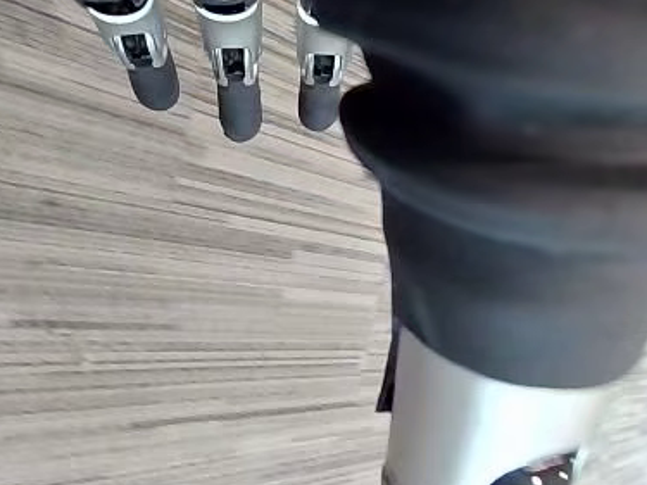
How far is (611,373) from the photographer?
8.0 centimetres

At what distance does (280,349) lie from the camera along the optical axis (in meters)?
0.829

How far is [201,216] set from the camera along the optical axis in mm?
690

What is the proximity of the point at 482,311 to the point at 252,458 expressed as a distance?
0.846 metres

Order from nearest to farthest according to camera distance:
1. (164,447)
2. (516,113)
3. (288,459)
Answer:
(516,113)
(164,447)
(288,459)

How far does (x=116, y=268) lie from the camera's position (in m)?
0.633

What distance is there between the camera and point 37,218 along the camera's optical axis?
0.561m

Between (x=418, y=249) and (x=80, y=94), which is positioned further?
(x=80, y=94)

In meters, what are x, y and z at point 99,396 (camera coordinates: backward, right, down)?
(-0.654, -0.277, 0.190)

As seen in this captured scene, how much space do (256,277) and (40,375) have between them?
0.298 meters

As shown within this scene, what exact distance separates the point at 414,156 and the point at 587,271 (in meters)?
0.025

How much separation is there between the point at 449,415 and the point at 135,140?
0.598m

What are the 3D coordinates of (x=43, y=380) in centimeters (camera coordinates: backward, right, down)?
(-60.6, -32.2, 15.9)

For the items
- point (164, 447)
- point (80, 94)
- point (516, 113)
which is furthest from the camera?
point (164, 447)

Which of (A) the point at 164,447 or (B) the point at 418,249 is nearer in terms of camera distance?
(B) the point at 418,249

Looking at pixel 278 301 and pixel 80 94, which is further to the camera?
pixel 278 301

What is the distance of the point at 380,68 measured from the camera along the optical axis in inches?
2.70

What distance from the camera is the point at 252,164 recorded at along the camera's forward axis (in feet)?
2.375

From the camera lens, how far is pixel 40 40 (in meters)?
0.522

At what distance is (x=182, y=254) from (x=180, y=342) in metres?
0.122

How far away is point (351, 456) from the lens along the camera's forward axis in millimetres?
991

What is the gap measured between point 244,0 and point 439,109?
0.087 metres

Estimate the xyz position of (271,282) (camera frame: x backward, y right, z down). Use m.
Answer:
(-0.790, -0.077, 0.061)
